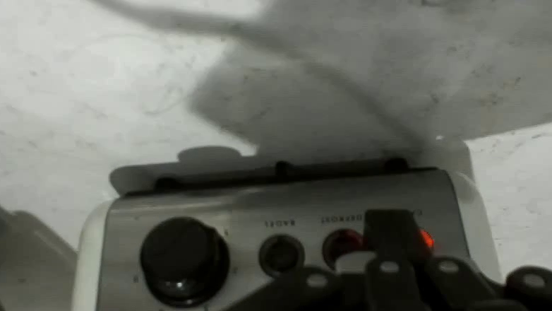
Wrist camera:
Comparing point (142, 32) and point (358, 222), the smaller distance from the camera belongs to point (142, 32).
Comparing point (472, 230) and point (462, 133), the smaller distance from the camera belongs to point (472, 230).
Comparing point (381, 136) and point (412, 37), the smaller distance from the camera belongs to point (412, 37).
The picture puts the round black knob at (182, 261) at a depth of 0.172 meters.
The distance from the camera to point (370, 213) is 0.161 meters.
